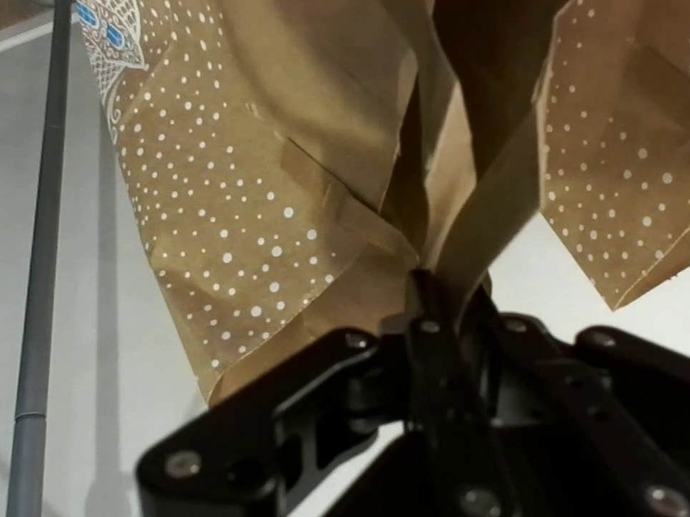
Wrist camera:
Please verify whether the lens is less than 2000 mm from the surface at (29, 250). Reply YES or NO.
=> YES
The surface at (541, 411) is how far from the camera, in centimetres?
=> 9.8
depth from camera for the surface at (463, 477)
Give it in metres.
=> 0.073
